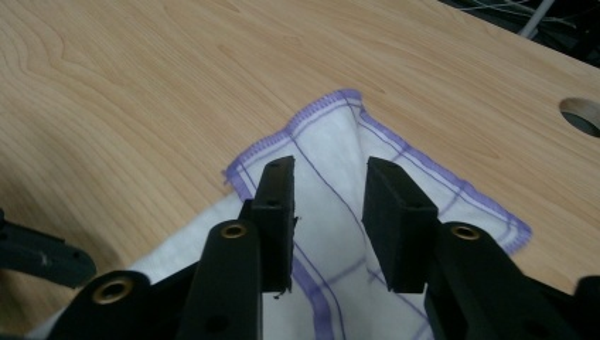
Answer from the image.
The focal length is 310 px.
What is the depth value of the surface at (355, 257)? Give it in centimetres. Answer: Somewhere near 14.5 centimetres.
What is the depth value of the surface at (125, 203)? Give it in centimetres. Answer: Somewhere near 18.1 centimetres.
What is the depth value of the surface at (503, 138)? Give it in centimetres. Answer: Somewhere near 23.4 centimetres.
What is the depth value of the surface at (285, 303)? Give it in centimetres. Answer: Somewhere near 14.9 centimetres.
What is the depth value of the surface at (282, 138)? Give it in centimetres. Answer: Somewhere near 19.1 centimetres.
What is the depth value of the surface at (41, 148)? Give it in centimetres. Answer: Somewhere near 20.0 centimetres.
